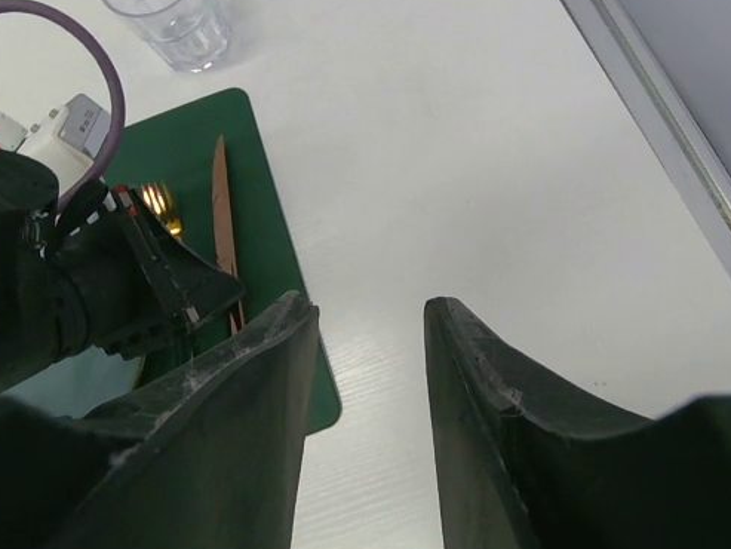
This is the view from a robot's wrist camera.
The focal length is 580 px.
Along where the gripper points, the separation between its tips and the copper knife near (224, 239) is 205 mm.
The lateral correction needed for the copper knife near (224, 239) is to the left.
